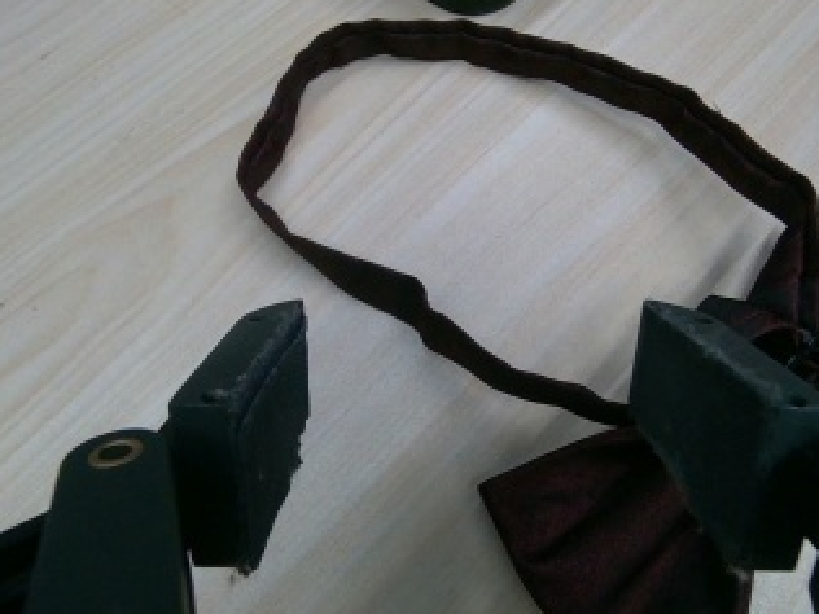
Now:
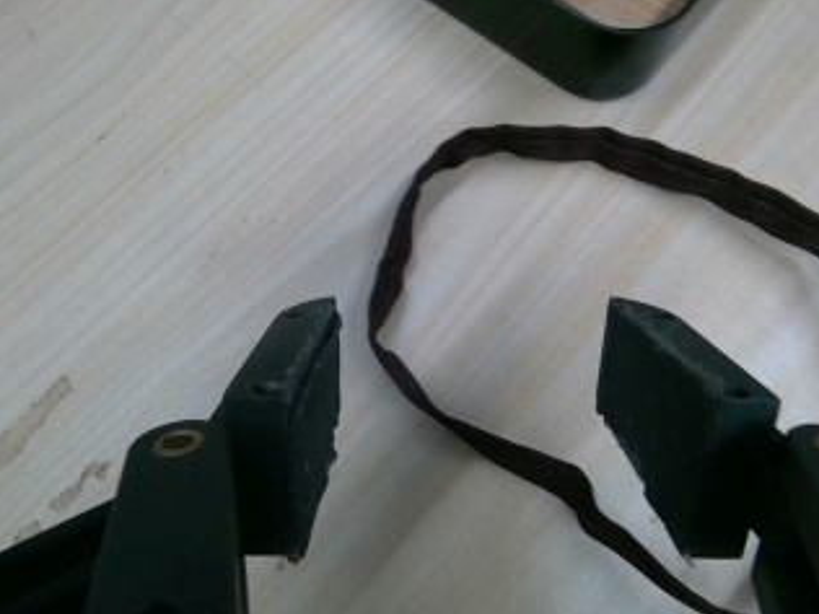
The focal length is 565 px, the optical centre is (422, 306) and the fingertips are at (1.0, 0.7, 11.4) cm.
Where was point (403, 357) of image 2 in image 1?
[278, 210]
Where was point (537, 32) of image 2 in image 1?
out of view
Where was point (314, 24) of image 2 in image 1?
out of view
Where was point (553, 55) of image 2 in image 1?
out of view
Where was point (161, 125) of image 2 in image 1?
[97, 46]
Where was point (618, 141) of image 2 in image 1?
[474, 31]
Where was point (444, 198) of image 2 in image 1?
[329, 90]
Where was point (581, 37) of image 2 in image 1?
out of view
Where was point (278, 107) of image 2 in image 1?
[197, 29]
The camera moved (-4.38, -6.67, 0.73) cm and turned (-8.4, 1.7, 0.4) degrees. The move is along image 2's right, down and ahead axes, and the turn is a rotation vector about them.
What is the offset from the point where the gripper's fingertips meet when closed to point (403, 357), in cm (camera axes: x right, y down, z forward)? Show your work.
Same point in image 1: (278, 210)
Lens distortion: small
With the camera's turn undone = (278, 210) rotated by (8.4, -1.7, -0.4) degrees = (253, 122)
Disparity in y = 122 - 357 = -235 px
Pixels from centre = 122 - 306 = -184 px
Depth = (focal length · move down - pixels from centre · move ahead) / disparity = (565 · (-6.67) - (-184) · 0.73) / (-235) = (-3768.55 - (-134.32)) / (-235) = -3634.23 / (-235) = 15.5 cm
Right of the camera = (x - centre x) · depth / focal length = (403 - 422) · 15.5 / 565 = -0.5 cm
Down from the camera = (y - centre y) · depth / focal length = (357 - 306) · 15.5 / 565 = 1.4 cm
From the fingertips = (right, down, depth) - fingertips = (-0.5, 1.4, 15.5) - (1.0, 0.7, 11.4) = (-1.5, 0.7, 4.1) cm
Would closing now pinch that exact spot? no
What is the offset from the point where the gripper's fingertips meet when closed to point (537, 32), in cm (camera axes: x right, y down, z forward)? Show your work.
Same point in image 1: out of view, so can't triangulate
Depth by eye ≈ 16.2 cm
Right of the camera = (x - centre x) · depth / focal length = (537 - 422) · 16.2 / 565 = 3.3 cm
Down from the camera = (y - centre y) · depth / focal length = (32 - 306) · 16.2 / 565 = -7.9 cm
From the fingertips = (right, down, depth) - fingertips = (3.3, -7.9, 16.2) - (1.0, 0.7, 11.4) = (2.3, -8.6, 4.8) cm
Would closing now pinch that exact spot? no
